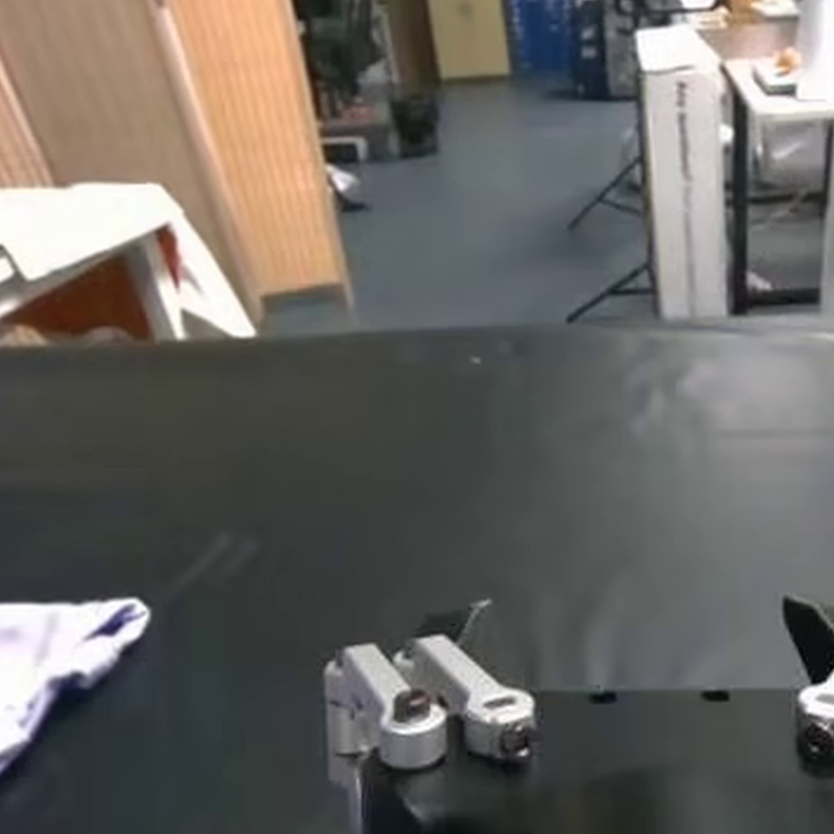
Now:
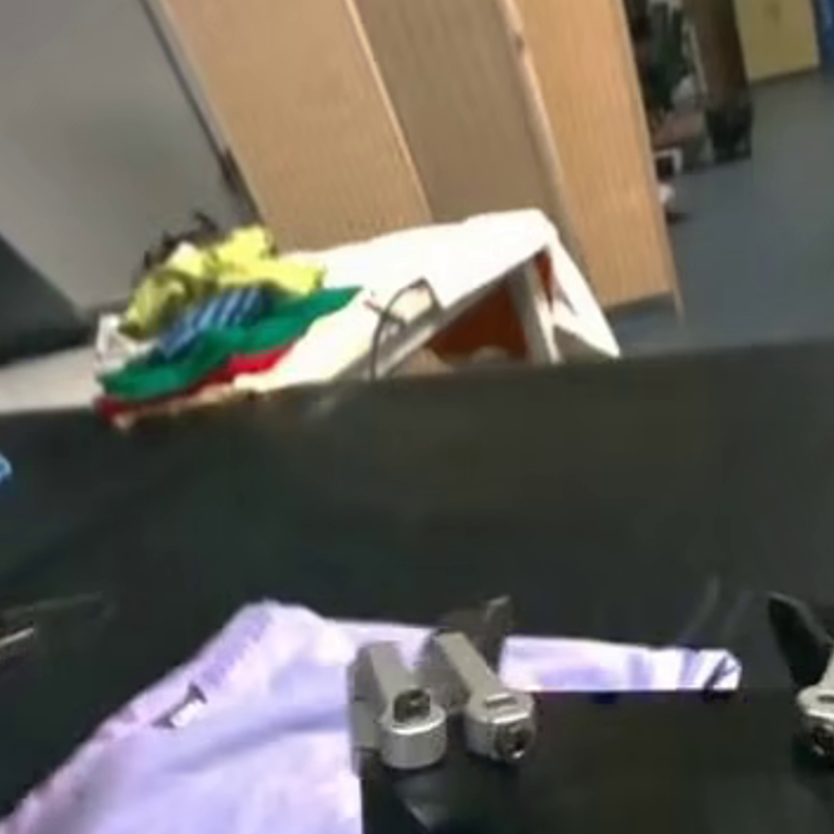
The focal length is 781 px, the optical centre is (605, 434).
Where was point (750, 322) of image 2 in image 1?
[420, 319]
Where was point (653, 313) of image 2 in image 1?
[321, 303]
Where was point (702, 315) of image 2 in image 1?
[374, 308]
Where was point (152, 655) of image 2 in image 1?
out of view
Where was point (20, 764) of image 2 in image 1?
out of view
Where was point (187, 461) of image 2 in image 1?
out of view
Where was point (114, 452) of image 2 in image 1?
out of view
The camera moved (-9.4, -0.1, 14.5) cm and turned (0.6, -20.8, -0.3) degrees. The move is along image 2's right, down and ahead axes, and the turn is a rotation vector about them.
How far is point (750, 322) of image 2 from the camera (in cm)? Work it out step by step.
In image 1: (420, 319)
Lens distortion: small
With the camera's turn undone = (420, 319) rotated by (-0.6, 20.8, 0.3) degrees = (708, 329)
Parallax in x = 708 - 750 = -42 px
Pixels from centre = 708 - 605 = 103 px
Depth = (focal length * move right - pixels from centre * move ahead) / parallax = (781 * (-9.4) - 103 * 14.5) / (-42) = (-7341.4 - 1493.5) / (-42) = -8834.9 / (-42) = 210.4 cm
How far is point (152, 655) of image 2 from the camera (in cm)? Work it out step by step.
In image 1: out of view, so can't triangulate
Estimated depth ≈ 30.5 cm
